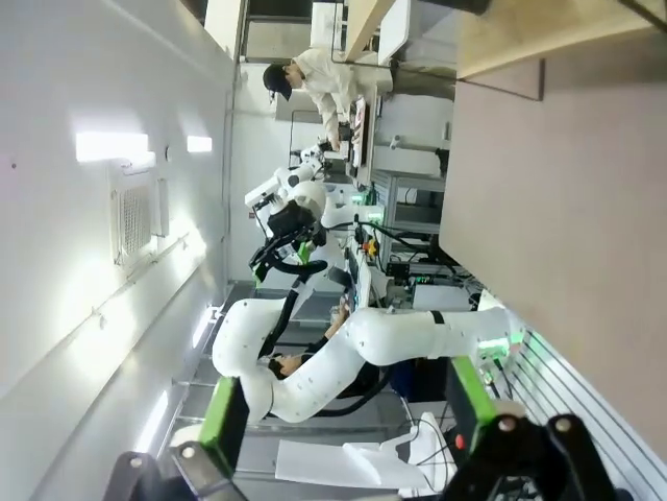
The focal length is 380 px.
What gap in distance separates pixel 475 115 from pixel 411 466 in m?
0.92

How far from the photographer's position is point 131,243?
8.543ft

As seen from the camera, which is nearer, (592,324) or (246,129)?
(592,324)

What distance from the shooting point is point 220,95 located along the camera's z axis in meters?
4.28

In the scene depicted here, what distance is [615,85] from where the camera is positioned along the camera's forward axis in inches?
13.87

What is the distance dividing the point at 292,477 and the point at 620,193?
835 millimetres

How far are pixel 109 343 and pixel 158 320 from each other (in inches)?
36.80

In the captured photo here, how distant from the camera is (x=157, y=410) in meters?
3.19

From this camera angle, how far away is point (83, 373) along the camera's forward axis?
6.449ft

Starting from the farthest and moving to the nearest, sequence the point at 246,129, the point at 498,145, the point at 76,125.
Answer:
the point at 246,129 > the point at 76,125 > the point at 498,145

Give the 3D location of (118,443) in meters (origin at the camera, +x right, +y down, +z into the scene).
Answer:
(-1.716, 1.465, 2.379)

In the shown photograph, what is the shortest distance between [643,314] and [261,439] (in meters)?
3.85

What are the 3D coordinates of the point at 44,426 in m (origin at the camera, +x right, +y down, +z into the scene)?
(-1.632, 0.944, 1.499)

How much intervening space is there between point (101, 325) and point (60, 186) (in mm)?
1016

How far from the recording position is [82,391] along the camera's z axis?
193.8 centimetres

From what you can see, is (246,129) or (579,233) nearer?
(579,233)

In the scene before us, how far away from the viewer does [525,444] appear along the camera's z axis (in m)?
0.09

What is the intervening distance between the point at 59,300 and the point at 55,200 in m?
0.56

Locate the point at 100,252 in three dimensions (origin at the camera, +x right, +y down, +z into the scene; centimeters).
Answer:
(-156.0, -4.2, 217.0)

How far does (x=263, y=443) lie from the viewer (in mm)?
3498

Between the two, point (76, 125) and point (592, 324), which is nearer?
point (592, 324)

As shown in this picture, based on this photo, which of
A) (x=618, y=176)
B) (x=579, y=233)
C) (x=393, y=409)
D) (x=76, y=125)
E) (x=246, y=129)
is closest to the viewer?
(x=618, y=176)

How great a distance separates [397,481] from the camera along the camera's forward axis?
2.574ft
